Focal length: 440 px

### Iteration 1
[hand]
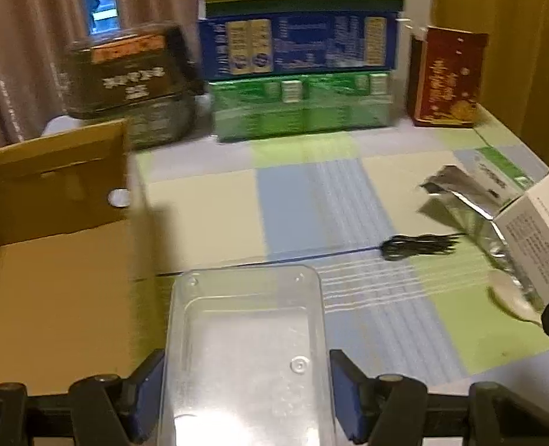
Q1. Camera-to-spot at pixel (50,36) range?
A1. 52.8 inches.

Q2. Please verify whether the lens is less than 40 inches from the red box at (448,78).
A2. Yes.

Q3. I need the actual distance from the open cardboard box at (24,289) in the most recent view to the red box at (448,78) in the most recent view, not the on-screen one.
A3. 24.9 inches.

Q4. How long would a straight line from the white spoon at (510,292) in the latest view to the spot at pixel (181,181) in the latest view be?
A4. 16.4 inches.


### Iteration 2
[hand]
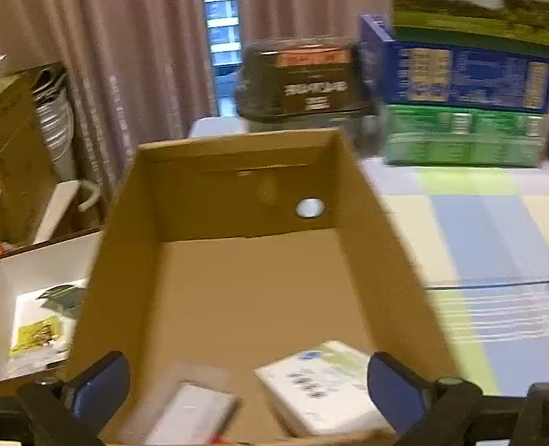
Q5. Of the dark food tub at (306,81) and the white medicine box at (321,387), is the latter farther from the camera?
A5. No.

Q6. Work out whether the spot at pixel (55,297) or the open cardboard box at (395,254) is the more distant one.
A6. The spot at pixel (55,297).

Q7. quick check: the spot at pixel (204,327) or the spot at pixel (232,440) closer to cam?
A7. The spot at pixel (232,440).

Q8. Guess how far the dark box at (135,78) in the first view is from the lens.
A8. 21.8 inches.

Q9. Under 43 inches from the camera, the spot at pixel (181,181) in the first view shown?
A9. Yes.


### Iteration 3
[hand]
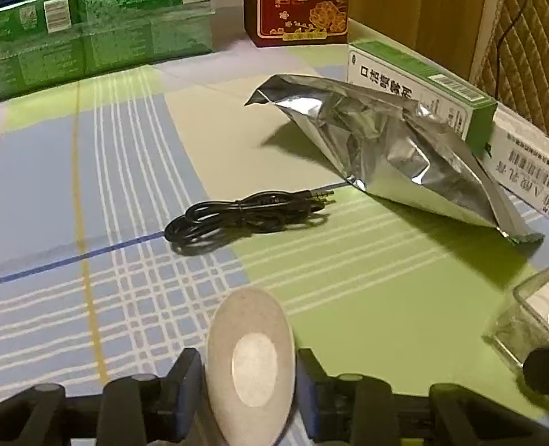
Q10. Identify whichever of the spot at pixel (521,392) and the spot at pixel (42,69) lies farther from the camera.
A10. The spot at pixel (42,69).

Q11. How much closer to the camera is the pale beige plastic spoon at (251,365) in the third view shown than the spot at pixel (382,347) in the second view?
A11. 7.7 inches.


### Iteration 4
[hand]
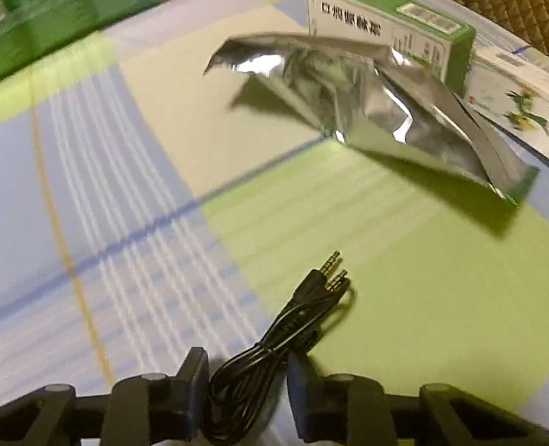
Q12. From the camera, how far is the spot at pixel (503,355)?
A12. 6.4 inches.

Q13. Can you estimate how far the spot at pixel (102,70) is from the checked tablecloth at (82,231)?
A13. 6.4 inches.

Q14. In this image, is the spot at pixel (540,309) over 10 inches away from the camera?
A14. No.

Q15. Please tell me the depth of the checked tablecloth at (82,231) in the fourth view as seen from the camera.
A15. 8.8 inches.

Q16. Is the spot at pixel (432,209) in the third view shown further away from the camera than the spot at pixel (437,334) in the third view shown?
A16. Yes.


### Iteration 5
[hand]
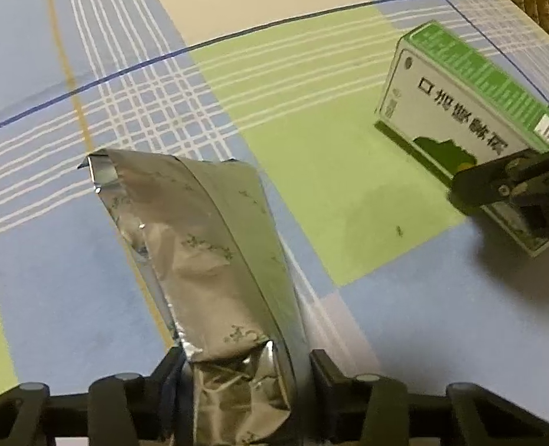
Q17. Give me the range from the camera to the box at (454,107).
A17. 7.2 inches.

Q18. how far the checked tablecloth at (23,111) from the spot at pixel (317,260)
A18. 7.5 inches.

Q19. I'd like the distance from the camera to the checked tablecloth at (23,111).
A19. 8.9 inches.


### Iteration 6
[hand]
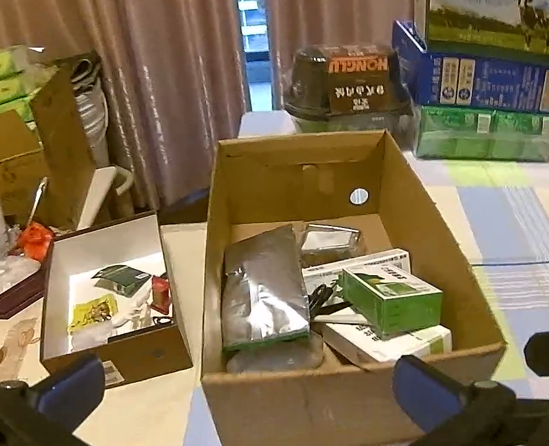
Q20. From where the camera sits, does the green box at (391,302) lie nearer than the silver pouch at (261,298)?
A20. Yes.

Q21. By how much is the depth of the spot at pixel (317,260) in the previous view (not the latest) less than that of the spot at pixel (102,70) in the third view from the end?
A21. 4.8 inches.

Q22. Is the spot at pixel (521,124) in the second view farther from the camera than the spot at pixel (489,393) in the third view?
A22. Yes.

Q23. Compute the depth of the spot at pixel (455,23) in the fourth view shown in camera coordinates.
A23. 8.8 inches.

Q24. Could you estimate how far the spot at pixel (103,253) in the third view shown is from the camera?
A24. 8.5 inches.

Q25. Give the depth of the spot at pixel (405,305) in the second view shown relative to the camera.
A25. 11.2 inches.

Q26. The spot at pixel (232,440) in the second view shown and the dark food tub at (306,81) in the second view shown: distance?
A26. 17.7 inches.

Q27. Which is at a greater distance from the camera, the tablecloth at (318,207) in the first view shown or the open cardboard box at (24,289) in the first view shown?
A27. The tablecloth.

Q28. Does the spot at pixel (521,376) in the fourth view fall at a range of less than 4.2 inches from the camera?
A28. No.

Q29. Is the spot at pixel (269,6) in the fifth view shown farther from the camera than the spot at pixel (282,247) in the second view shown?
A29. No.

